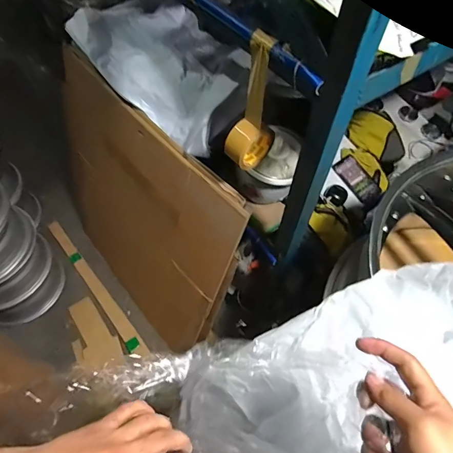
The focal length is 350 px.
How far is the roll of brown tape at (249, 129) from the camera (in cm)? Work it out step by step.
Edges: (273, 38), (241, 169)
True size across the view ≈ 26.1 cm
Size in the image = √((273 - 241)² + (169 - 38)²) = 135 px
Depth = focal length × true size / size in the image = 350 × 26.1 / 135 = 67.7 cm
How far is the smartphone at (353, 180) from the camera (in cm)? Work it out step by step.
Edges: (340, 159), (374, 200)
True size across the view ≈ 17.2 cm
Size in the image = √((374 - 340)² + (200 - 159)²) = 53 px
Depth = focal length × true size / size in the image = 350 × 17.2 / 53 = 113.6 cm
